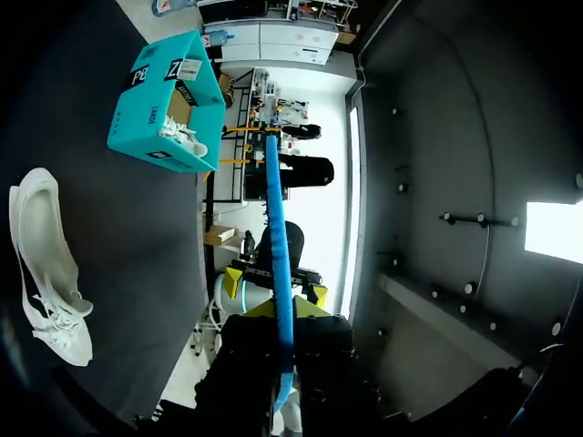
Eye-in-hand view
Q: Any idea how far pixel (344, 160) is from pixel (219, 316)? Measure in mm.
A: roughly 3816 millimetres
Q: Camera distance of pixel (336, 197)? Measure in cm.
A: Approximately 340 centimetres.
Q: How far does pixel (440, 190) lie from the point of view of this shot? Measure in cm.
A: That's 206 centimetres.
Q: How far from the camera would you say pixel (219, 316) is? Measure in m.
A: Its depth is about 3.24 metres.
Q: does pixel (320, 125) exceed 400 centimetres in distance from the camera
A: no
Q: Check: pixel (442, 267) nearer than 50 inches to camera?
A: no
